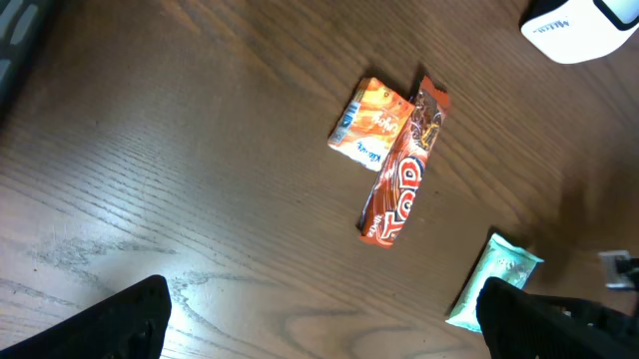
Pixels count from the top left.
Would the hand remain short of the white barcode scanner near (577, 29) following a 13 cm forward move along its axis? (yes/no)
Yes.
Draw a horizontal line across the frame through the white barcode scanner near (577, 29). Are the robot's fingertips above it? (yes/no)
No.
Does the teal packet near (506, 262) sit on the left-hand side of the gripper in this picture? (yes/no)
No.
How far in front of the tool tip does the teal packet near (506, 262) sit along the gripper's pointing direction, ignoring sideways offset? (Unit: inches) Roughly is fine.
Estimated 11 in.
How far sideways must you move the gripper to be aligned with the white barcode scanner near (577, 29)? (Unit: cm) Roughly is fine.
Roughly 25 cm right for the white barcode scanner near (577, 29).
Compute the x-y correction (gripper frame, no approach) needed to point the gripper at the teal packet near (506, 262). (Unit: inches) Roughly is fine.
To center the teal packet near (506, 262) on the tool axis, the gripper moves 10 in right and 9 in down.
